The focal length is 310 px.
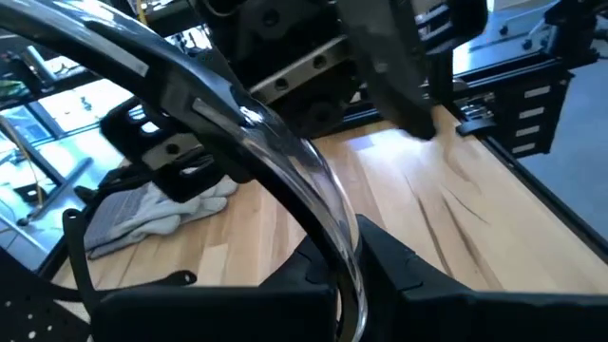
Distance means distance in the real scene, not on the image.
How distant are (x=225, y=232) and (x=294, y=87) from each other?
376 millimetres

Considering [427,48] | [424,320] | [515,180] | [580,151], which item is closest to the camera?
[424,320]

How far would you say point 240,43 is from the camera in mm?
144

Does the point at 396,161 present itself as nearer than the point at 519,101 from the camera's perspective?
Yes

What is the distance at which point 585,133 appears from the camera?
1.443 m

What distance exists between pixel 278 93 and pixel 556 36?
629mm

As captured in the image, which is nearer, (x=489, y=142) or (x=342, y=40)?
(x=342, y=40)

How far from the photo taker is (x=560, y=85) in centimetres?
56.6

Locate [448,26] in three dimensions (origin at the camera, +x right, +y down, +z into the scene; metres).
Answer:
(0.073, -0.077, 0.157)

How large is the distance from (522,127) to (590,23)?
19.4 centimetres

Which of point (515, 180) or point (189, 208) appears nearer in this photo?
point (515, 180)

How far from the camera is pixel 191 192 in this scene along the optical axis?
17.2 centimetres

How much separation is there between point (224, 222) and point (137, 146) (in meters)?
0.370

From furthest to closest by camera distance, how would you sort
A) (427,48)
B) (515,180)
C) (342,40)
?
(515,180) > (427,48) > (342,40)

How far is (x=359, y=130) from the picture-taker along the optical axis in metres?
0.613

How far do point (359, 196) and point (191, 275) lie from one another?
0.869ft

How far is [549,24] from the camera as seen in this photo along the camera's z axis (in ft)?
1.749

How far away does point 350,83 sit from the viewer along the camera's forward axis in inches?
6.20

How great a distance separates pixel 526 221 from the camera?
13.87 inches

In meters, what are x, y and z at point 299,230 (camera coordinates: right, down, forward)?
(-0.010, 0.080, 0.441)

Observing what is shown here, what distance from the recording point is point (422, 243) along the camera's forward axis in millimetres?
369

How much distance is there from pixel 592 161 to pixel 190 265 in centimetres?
164.0

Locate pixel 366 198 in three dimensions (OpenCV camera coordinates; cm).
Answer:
(8.8, 3.5, 45.6)
